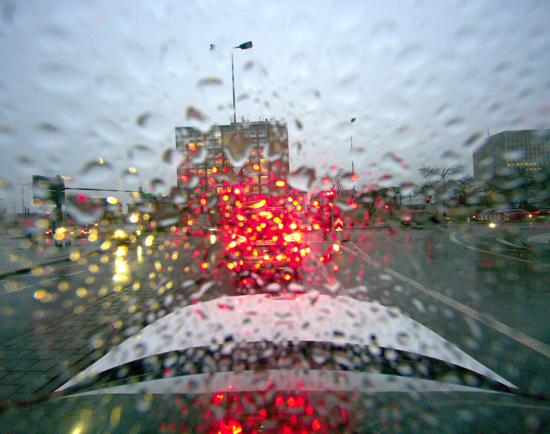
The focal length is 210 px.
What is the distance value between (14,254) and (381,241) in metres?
23.2

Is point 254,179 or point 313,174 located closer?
point 254,179

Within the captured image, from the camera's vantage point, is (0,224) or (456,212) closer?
(456,212)

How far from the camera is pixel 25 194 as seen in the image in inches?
2061

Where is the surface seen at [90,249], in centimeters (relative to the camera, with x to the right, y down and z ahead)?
(-1266, 221, 1380)

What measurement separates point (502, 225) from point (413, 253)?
23.3m

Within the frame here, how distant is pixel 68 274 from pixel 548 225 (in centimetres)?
2632

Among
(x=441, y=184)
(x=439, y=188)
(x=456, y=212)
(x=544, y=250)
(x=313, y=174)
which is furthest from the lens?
(x=456, y=212)

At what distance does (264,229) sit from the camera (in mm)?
4845

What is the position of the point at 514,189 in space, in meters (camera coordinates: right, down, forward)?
(50.99, -5.53, 44.55)

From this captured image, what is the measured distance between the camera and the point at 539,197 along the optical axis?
4359cm

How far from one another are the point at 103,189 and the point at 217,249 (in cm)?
2042

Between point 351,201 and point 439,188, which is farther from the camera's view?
point 439,188

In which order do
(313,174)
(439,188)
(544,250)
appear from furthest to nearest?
(439,188), (313,174), (544,250)

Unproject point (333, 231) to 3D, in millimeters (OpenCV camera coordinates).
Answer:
(3281, 936, 12367)

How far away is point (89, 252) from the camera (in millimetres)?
11927

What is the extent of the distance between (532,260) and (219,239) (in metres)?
13.0

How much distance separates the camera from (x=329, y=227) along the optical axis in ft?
41.0

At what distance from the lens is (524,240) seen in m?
9.84

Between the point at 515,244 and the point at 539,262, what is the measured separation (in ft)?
13.4

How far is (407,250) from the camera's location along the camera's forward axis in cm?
845

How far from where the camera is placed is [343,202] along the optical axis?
15398 mm

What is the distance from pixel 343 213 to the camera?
12.4 metres
